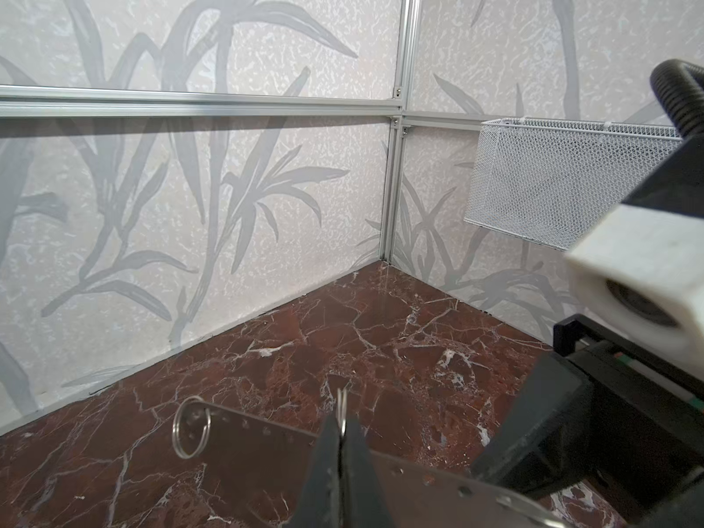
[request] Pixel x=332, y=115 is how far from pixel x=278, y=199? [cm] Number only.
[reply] 19.7
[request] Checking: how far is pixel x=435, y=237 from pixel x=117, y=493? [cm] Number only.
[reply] 76.5
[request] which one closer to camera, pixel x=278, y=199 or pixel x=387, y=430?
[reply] pixel x=387, y=430
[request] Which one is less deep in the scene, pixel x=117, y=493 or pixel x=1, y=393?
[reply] pixel x=117, y=493
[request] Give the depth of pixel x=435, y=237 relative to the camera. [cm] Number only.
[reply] 81.9
